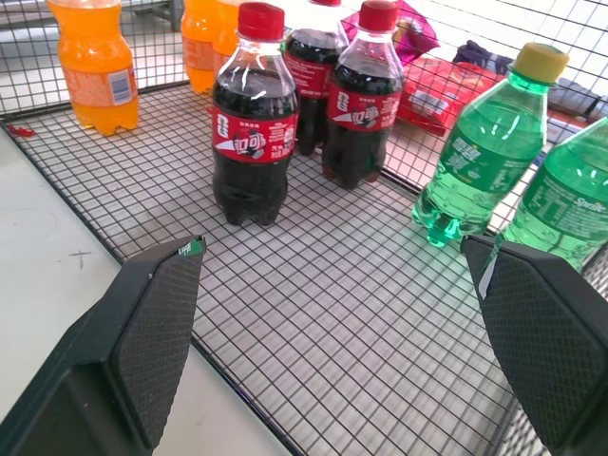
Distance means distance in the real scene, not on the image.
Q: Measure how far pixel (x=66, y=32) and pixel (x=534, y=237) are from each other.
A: 409 mm.
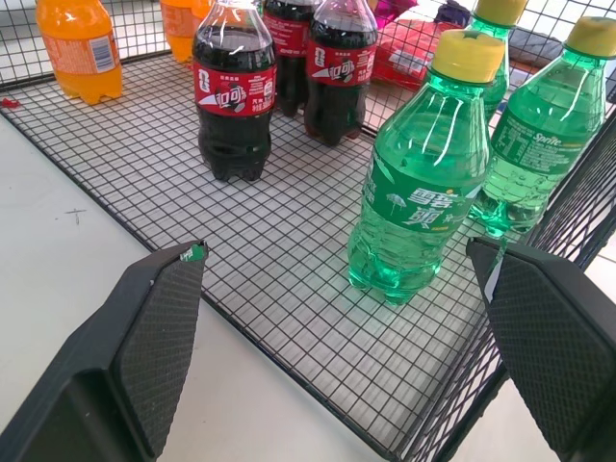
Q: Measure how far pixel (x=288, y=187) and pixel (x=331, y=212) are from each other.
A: 48 mm.
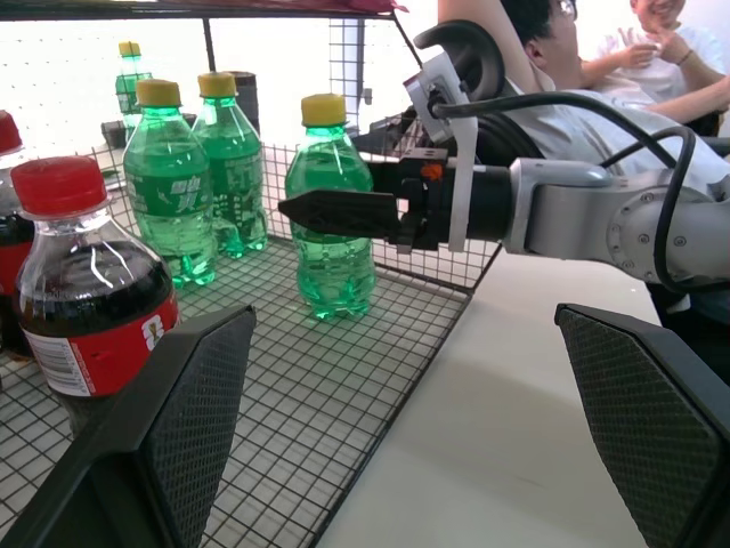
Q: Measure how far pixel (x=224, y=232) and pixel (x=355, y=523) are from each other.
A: 280 mm.
